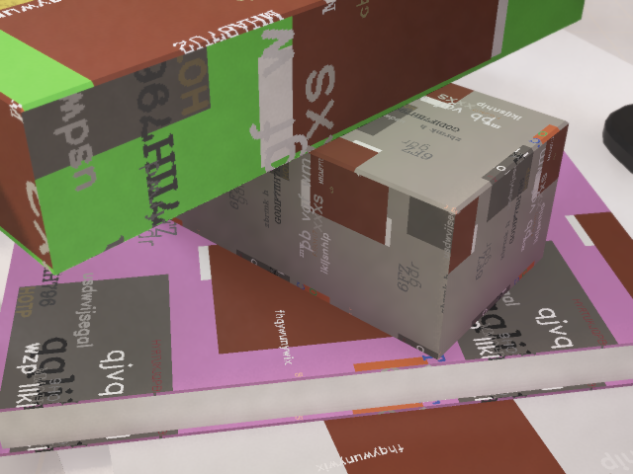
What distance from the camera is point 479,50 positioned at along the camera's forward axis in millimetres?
248

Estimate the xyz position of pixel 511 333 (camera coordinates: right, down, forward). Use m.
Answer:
(0.051, 0.025, 0.229)

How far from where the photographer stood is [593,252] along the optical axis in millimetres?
258

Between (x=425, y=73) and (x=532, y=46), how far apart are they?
233mm

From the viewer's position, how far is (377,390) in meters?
0.224

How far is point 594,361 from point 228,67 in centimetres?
12.3

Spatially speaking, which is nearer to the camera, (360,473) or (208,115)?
(208,115)

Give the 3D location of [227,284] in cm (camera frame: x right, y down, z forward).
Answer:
(-2.4, 1.3, 24.4)

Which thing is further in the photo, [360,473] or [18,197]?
[360,473]

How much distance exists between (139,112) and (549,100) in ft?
0.882

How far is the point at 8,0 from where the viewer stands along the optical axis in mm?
404

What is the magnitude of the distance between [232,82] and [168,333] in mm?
74

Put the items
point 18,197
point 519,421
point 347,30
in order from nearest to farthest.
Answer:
point 18,197
point 347,30
point 519,421

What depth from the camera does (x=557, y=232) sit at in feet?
0.873

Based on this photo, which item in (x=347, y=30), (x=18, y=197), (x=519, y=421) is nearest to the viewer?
(x=18, y=197)

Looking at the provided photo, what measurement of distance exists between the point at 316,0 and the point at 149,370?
97 mm

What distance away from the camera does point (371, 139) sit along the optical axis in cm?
21.9

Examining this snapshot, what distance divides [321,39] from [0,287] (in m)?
0.147

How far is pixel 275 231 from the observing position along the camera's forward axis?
0.238 metres

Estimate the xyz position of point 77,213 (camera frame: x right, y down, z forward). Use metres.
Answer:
(-0.046, -0.004, 0.170)

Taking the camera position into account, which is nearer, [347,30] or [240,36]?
[240,36]

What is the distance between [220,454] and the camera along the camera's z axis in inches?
8.49

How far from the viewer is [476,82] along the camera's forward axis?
0.412 m
